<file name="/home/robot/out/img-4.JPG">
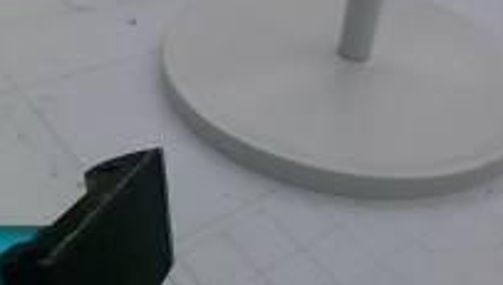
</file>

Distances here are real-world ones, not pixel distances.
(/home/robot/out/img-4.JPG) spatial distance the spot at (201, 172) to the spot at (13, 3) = 19.3 cm
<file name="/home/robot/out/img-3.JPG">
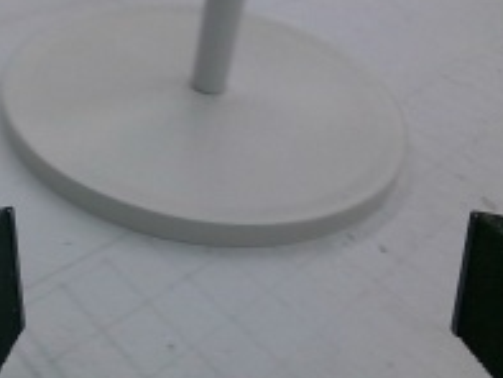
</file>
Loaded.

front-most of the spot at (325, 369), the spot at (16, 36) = The spot at (325, 369)
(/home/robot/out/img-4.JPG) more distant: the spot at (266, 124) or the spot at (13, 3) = The spot at (13, 3)
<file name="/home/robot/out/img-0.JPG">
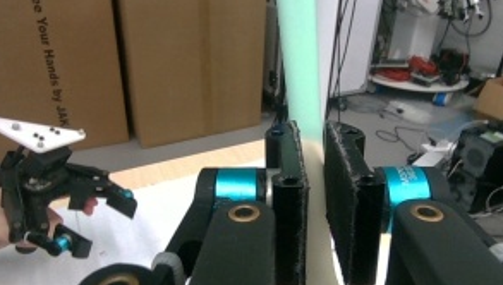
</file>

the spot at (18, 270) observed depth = 49.2 cm
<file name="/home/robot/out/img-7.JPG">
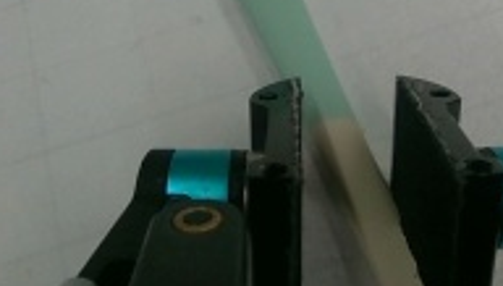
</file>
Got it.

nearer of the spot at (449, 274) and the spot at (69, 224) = The spot at (449, 274)
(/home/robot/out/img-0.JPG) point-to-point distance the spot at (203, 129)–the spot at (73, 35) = 80.3 cm
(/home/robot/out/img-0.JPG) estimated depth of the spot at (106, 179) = 47.3 cm
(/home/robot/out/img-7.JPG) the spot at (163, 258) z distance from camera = 6.2 cm
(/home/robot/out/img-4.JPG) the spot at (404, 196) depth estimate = 22.5 cm
